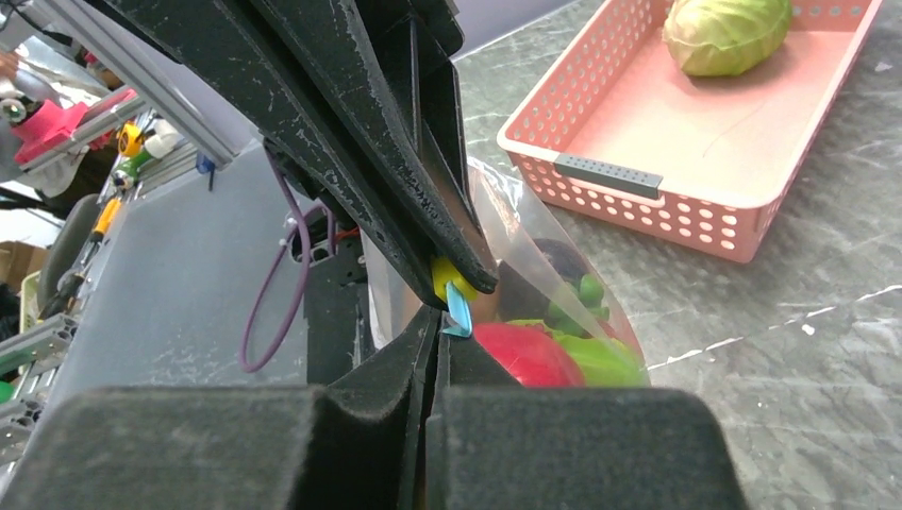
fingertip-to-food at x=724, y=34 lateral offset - Right 22.9 cm.
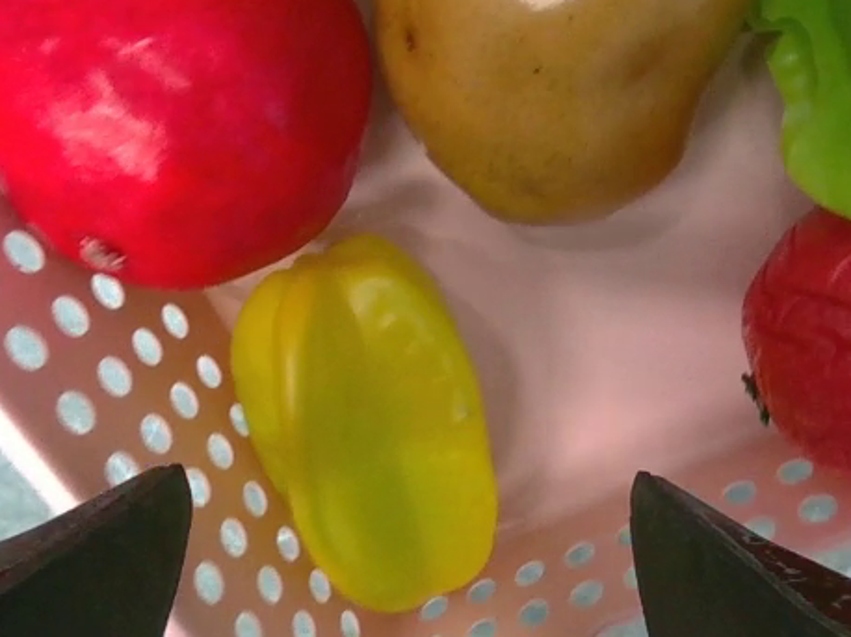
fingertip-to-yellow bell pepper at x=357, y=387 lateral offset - Left 1.1 cm.
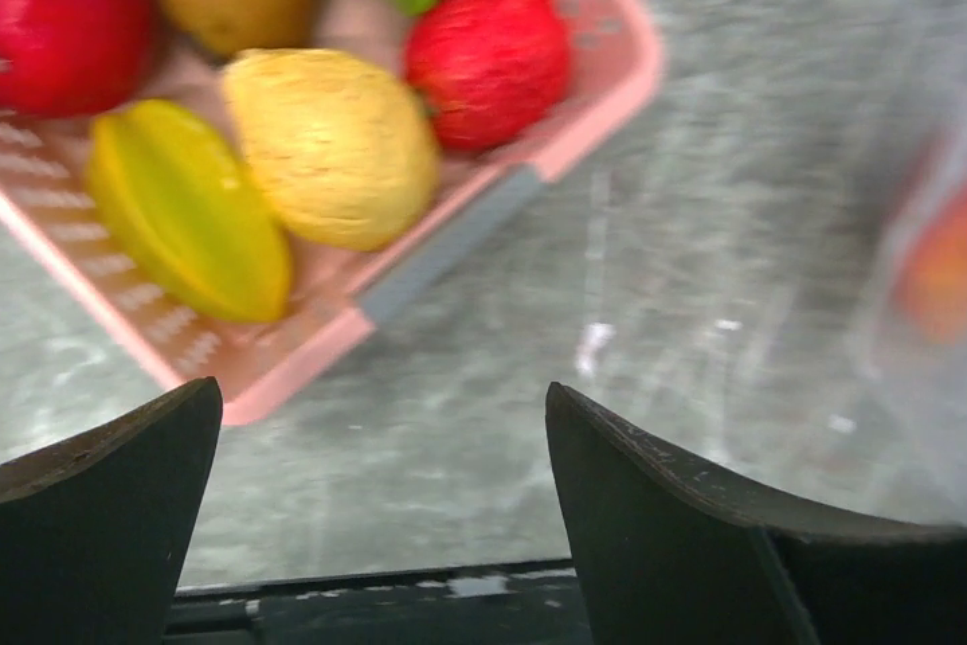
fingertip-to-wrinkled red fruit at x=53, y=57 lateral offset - Left 10.8 cm.
